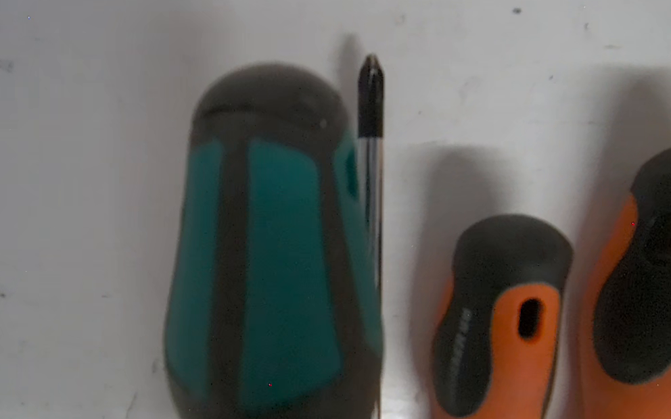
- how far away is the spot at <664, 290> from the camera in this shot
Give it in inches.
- 3.8in.
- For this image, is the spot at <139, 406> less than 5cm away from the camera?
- No.
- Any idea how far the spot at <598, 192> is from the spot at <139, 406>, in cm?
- 11.9cm.
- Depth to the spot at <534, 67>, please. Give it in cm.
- 11.2cm.
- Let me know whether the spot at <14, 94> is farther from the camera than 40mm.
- Yes.
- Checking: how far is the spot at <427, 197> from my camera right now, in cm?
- 11.0cm.
